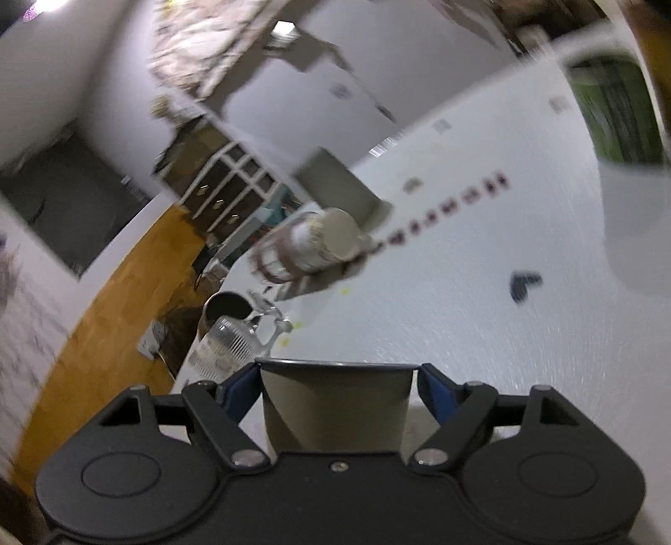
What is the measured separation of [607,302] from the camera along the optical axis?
0.127 m

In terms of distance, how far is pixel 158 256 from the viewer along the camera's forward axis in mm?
1282

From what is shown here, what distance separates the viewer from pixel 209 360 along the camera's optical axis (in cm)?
32.8

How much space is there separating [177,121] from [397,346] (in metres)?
1.342

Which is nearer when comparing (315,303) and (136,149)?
(315,303)

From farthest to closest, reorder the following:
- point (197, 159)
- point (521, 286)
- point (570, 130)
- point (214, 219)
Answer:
point (214, 219), point (197, 159), point (570, 130), point (521, 286)

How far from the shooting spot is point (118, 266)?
110.7cm

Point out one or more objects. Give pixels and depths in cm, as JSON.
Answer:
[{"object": "white mug", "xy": [337, 408], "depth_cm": 11.5}]

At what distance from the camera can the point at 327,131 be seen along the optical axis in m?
1.139

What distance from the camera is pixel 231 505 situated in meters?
0.043

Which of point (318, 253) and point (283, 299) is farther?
point (283, 299)

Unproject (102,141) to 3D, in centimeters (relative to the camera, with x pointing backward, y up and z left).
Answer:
(-119.3, 82.8, 132.8)

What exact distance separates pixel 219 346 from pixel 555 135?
43.7 centimetres

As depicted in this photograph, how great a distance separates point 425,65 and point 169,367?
4.918 ft

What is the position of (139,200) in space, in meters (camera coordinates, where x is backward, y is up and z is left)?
(-1.384, 0.489, 1.102)

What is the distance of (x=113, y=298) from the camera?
1.037 meters

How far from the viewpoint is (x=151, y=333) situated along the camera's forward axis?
110.3 cm

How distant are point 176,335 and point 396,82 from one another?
4.121 feet
